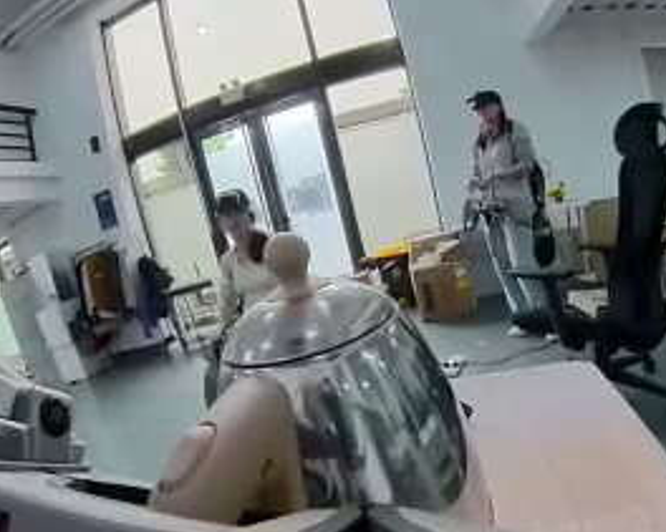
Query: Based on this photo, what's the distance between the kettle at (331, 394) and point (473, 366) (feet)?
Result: Looks like 7.5 feet.
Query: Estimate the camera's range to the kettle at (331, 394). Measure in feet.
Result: Roughly 0.5 feet from the viewpoint.
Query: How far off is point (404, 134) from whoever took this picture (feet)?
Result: Looks like 12.8 feet.
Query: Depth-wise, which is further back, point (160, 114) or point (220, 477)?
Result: Probably point (160, 114).
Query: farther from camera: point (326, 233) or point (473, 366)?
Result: Probably point (326, 233).
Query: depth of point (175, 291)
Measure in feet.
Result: It's 13.1 feet away.
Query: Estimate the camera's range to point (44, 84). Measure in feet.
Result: I'd say 14.5 feet.
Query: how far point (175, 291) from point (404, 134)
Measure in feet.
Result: Close to 9.6 feet.
